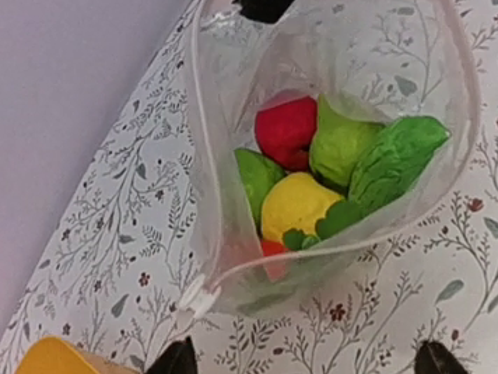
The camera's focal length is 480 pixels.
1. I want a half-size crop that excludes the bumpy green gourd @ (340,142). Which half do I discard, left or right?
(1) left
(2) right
2
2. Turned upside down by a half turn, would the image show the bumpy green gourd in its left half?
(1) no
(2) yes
2
